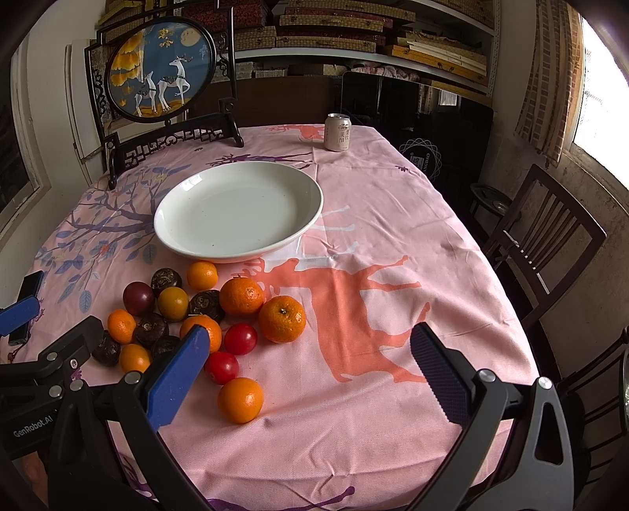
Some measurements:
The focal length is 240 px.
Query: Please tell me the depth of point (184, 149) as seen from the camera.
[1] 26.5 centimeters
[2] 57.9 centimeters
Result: [2]
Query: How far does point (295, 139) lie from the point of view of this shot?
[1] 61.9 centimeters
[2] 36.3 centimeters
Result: [1]
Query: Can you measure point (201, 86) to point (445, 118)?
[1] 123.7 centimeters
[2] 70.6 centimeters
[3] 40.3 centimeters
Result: [1]
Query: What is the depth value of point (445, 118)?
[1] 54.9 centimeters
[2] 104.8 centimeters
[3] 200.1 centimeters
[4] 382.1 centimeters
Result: [2]
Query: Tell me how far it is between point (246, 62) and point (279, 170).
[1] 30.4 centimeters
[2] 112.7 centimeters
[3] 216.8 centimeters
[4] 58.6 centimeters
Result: [2]
